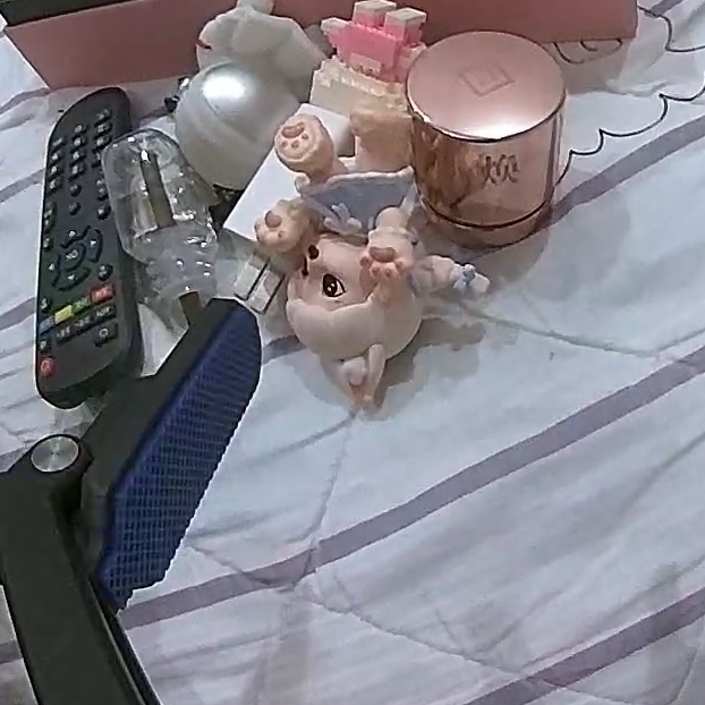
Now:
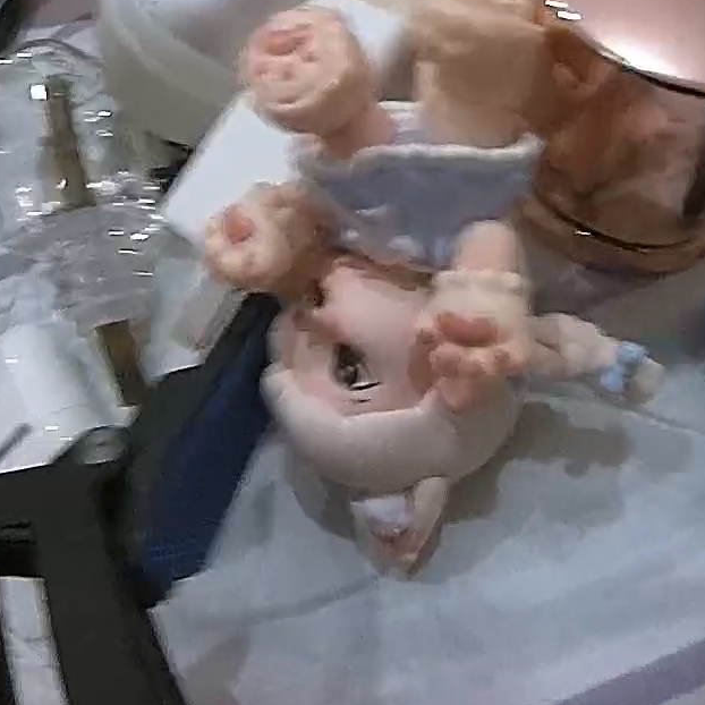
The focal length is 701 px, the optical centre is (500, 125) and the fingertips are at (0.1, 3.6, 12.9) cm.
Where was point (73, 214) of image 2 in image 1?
[164, 232]
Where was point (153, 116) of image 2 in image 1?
[214, 172]
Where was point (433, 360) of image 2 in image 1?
[369, 272]
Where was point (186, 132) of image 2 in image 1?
[233, 181]
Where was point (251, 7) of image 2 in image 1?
[267, 108]
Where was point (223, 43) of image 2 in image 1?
[255, 130]
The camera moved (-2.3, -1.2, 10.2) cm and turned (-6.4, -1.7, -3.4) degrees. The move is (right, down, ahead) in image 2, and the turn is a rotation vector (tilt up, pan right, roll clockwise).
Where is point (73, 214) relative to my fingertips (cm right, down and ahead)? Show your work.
Same point in image 1: (164, 232)
Lens distortion: too large to triangulate
Depth by eye: about 12.1 cm
Right of the camera: about -8.6 cm
Down from the camera: about 1.8 cm
Offset = (right, down, depth) - fingertips = (-8.6, 1.8, 12.1) - (0.1, 3.6, 12.9) = (-8.7, -1.8, -0.8) cm
Would closing now pinch that exact spot? no
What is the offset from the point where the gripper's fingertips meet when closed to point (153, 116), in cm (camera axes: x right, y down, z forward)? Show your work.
Same point in image 1: (214, 172)
Lens distortion: large, but it mostly cancels out here
Corrected for the turn = (214, 172) rotated by (6.4, 1.7, 3.4) degrees = (238, 77)
Disparity in x = 238 - 153 = 85 px
Pixels from centre = 238 - 500 = -262 px
Depth = (focal length * move right - pixels from centre * move ahead) / disparity = (701 * (-2.3) - (-262) * 10.2) / 85 = (-1612.3 - (-2672.4)) / 85 = 1060.1 / 85 = 12.5 cm
Right of the camera: about -6.8 cm
Down from the camera: about -0.2 cm
Offset = (right, down, depth) - fingertips = (-6.8, -0.2, 12.5) - (0.1, 3.6, 12.9) = (-6.9, -3.8, -0.4) cm
Would closing now pinch that exact spot? no
